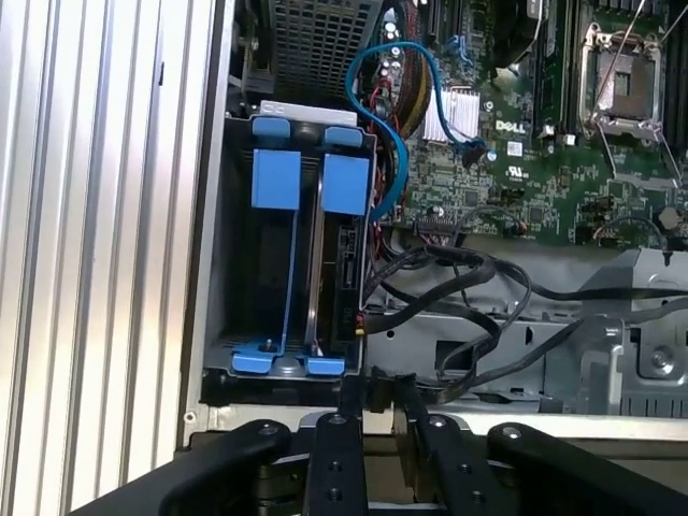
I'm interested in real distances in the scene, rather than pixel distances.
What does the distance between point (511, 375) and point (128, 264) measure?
281mm

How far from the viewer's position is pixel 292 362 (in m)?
0.20

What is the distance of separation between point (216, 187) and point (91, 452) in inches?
10.19

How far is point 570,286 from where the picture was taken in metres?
0.37

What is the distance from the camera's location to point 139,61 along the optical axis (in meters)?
0.33

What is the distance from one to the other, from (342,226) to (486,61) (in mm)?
242

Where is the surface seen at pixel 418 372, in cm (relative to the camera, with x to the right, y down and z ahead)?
(4.5, 6.5, 25.3)

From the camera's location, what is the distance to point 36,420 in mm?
307

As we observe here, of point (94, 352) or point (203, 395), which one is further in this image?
point (94, 352)

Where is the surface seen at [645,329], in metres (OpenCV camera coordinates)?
(0.197, 0.043, 0.274)

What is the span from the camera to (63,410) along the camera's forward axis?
1.018 feet

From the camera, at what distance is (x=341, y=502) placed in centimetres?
7.6

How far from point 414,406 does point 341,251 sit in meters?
0.09

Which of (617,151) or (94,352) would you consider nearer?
(94,352)

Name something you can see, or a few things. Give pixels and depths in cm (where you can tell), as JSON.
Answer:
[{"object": "flat silver-grey disk", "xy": [315, 263], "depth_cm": 19.7}, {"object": "green circuit board", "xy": [516, 182], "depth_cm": 35.0}, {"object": "dark grey metal drive cage", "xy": [221, 323]}]

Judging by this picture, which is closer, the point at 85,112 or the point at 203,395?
the point at 203,395

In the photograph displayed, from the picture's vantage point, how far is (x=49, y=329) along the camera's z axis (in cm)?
31.0

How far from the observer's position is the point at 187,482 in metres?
0.08
